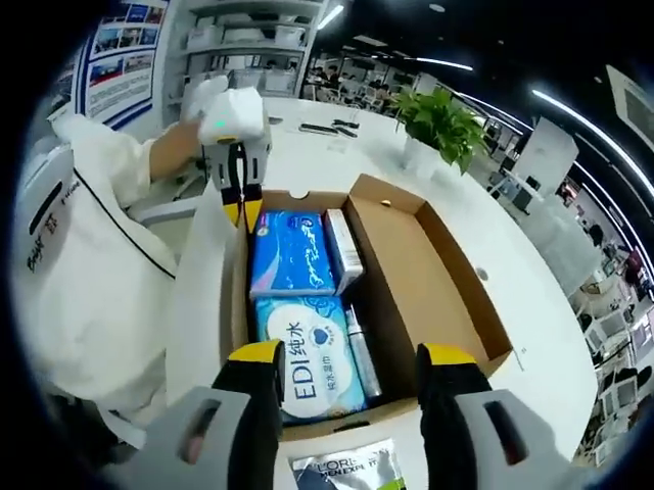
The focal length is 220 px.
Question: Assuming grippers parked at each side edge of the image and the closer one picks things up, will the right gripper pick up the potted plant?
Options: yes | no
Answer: yes

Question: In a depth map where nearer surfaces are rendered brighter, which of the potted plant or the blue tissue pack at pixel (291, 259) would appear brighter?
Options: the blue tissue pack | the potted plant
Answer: the blue tissue pack

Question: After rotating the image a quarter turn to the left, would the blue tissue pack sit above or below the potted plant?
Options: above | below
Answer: below

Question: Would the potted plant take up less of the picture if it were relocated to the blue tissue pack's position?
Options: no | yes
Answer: no

